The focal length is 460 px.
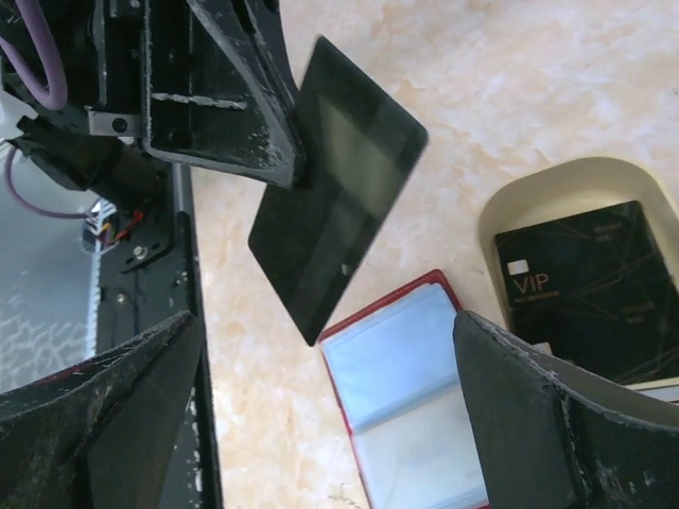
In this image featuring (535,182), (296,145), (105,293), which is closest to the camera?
(296,145)

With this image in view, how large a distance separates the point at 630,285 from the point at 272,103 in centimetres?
22.2

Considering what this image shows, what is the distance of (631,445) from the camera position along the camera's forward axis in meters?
0.061

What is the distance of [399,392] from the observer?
0.290 metres

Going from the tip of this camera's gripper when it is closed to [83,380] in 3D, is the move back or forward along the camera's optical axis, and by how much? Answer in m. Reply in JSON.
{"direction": "back", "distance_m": 0.061}

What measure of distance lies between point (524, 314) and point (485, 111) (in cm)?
17.9

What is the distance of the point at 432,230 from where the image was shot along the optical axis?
1.121ft

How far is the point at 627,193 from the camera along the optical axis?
0.907 ft

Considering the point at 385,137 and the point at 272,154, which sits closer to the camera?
the point at 385,137

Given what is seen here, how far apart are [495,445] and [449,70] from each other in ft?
1.199

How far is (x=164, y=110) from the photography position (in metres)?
0.181

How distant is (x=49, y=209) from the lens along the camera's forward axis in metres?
0.612

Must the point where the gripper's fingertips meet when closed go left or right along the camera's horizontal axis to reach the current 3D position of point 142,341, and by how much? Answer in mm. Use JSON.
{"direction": "left", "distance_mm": 43}

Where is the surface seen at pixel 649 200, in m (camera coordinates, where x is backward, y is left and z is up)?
(-0.265, -0.181, 0.031)

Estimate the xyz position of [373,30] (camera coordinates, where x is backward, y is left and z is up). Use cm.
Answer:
(-47.9, -3.6, 23.5)

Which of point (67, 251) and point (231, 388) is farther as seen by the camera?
point (67, 251)

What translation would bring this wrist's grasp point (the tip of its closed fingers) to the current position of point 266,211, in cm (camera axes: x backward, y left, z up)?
(-1.6, 2.2, 3.7)

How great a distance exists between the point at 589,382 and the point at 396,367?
0.707 ft

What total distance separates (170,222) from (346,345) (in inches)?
10.17

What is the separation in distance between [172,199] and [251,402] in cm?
25.5

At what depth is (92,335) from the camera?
45.7cm

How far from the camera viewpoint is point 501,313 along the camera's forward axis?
29.1 cm

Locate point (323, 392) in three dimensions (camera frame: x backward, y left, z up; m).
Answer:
(-0.324, 0.012, -0.098)

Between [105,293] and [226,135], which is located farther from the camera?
[105,293]

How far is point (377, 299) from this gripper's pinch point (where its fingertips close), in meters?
0.192

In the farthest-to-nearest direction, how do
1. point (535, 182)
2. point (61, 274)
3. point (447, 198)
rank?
point (61, 274)
point (447, 198)
point (535, 182)

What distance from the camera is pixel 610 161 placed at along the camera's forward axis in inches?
10.36
